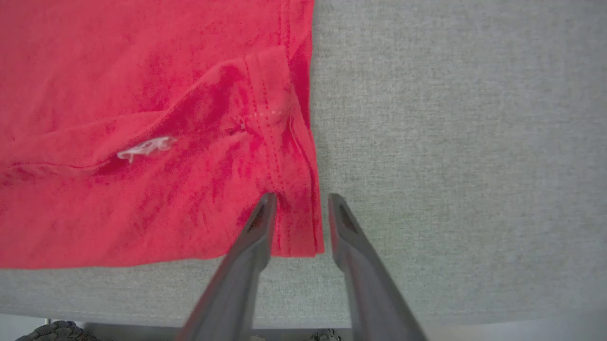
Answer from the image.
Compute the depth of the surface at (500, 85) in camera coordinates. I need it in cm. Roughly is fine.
12
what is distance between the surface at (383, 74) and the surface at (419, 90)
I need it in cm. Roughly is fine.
2
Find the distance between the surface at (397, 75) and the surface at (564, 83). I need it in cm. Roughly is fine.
9
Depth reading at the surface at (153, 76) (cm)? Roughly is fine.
12
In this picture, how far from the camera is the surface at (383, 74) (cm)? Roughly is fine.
12
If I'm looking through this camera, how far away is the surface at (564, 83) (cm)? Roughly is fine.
12
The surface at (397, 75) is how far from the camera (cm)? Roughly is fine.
12
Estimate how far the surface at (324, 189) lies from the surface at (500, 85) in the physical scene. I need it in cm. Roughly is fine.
11
